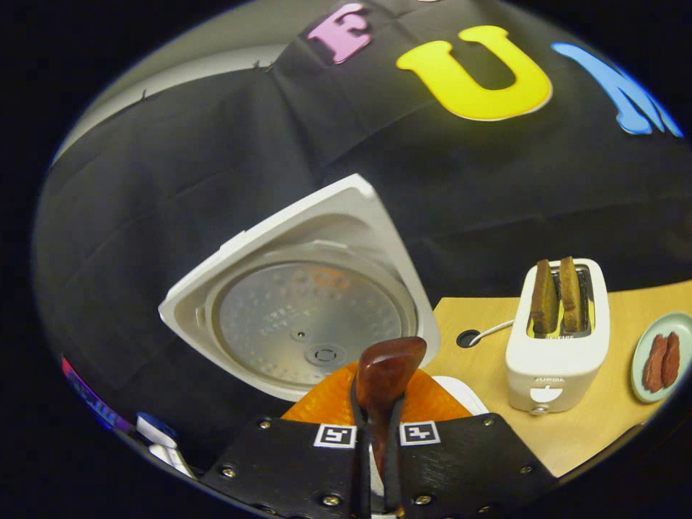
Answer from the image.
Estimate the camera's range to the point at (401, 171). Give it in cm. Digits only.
53.7
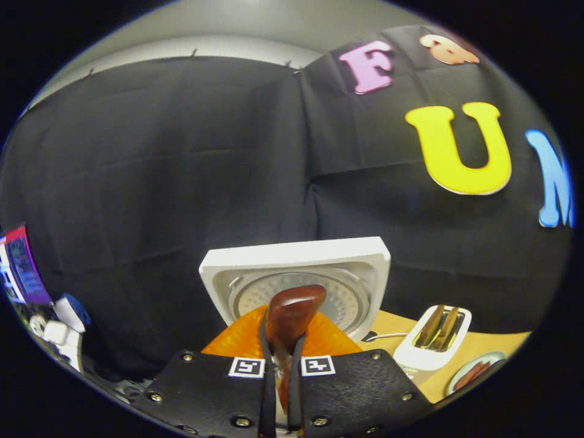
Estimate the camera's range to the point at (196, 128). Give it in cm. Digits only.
55.6
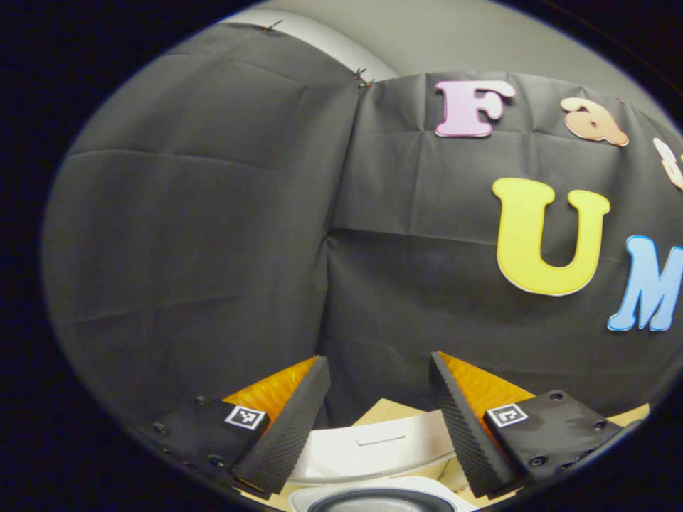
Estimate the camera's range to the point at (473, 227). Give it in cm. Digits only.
51.0
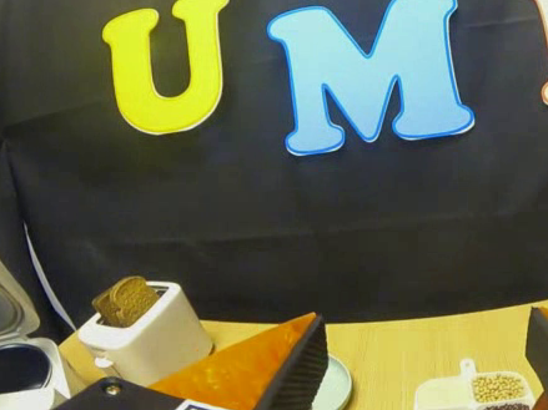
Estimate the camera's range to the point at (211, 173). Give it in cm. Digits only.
81.2
